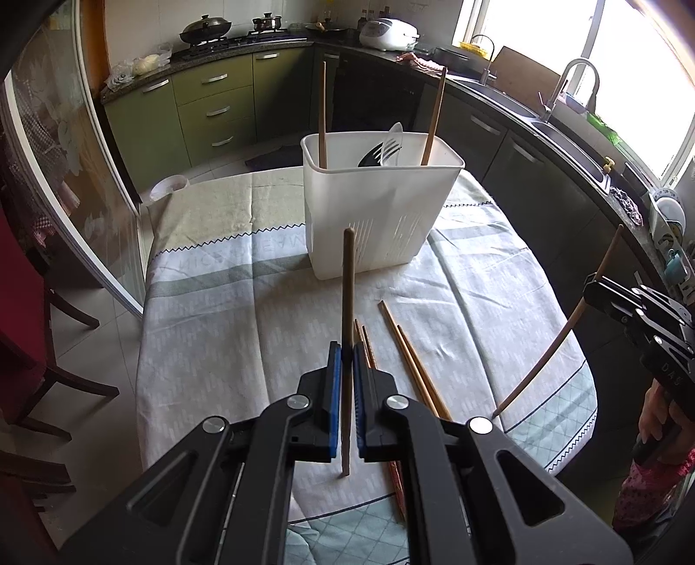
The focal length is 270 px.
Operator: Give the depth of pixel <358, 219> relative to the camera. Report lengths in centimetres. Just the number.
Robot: 23.8
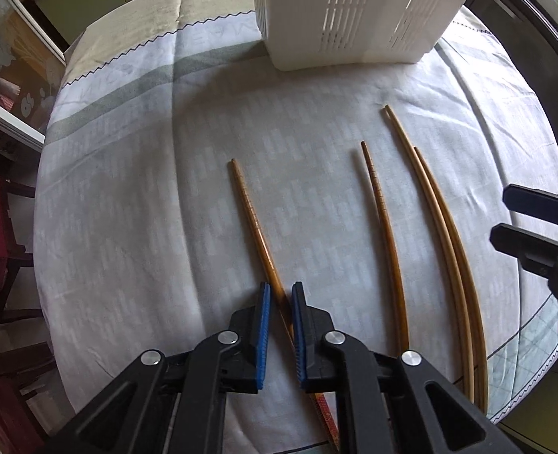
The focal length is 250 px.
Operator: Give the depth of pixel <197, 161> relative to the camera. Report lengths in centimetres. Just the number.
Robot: 13.9
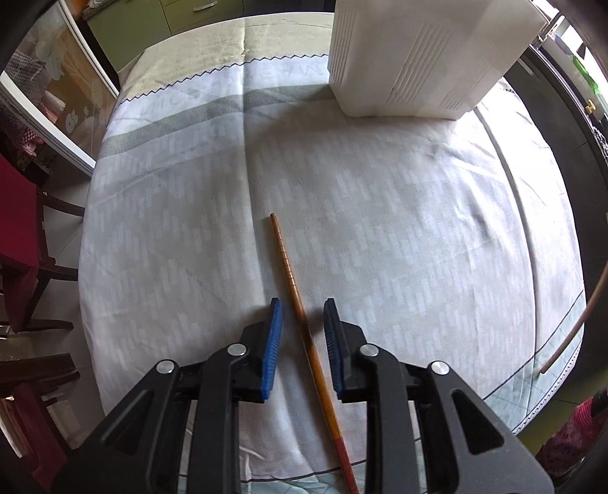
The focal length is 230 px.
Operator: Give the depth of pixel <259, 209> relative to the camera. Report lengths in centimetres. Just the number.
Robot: 14.0
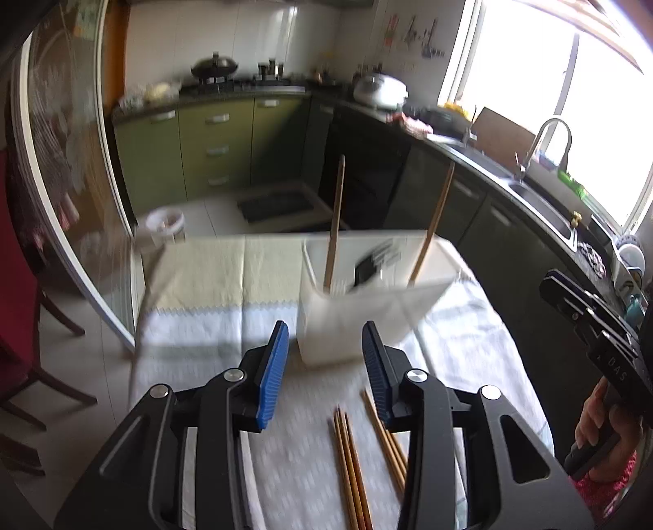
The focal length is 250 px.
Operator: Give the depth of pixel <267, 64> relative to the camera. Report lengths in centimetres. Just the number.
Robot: 130.1
